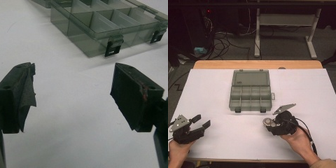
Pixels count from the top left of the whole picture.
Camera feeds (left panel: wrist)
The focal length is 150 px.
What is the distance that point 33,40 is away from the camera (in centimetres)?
30.1

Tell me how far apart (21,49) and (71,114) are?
6.33 inches

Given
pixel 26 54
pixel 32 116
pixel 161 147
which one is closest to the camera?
pixel 161 147

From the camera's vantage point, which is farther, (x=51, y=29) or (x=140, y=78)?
(x=51, y=29)

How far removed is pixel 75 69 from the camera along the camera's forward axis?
269 millimetres

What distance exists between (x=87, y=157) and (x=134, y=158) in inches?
2.22

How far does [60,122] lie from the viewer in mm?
193

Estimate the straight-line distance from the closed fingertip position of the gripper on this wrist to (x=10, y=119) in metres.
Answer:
0.05

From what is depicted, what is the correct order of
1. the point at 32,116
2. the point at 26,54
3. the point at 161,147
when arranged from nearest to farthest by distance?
the point at 161,147
the point at 32,116
the point at 26,54

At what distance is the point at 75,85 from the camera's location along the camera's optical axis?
0.798 ft

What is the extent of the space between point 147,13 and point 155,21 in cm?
3.8

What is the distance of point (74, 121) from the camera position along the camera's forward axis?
19.9 cm

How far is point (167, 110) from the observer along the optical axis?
0.248 ft

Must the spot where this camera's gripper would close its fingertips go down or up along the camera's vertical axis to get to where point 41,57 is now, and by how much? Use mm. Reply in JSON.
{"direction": "up", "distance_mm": 43}

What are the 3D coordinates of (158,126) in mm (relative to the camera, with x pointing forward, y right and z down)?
(82, 37, 22)

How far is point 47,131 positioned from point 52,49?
0.17 meters

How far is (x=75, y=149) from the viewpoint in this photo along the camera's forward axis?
174 mm

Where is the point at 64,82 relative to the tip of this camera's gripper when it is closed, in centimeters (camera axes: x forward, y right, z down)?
(13.3, -2.4, 0.3)

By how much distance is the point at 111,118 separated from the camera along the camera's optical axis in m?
0.22

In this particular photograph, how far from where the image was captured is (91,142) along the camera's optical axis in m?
0.18

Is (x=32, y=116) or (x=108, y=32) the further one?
(x=108, y=32)

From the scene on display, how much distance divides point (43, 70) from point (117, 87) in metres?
0.17

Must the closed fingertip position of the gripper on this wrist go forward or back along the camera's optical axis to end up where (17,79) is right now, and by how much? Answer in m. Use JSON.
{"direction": "back", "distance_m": 0.025}

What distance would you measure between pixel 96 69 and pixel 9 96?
220mm

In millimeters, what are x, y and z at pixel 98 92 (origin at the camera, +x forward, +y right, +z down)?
(245, 22, 13)

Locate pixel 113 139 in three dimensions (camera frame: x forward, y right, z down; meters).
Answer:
(0.196, 0.036, 0.069)

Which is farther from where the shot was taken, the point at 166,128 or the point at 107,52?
the point at 107,52
